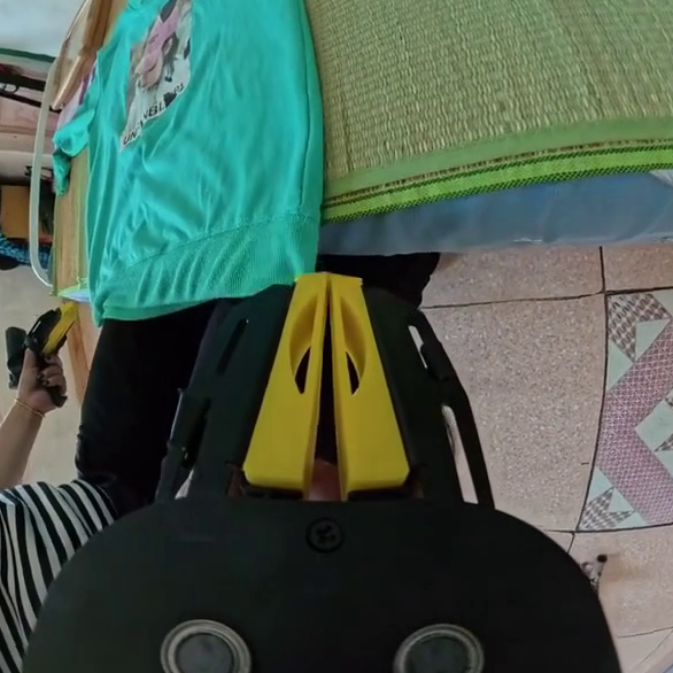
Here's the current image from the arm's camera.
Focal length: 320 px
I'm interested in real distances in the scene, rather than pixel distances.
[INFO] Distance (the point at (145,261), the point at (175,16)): 45.4 cm.
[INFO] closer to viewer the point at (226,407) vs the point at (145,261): The point at (226,407).
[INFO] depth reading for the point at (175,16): 34.1 cm.
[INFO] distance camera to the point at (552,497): 78.4 cm.
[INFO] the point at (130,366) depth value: 45.9 cm.
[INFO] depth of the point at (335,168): 24.7 cm.
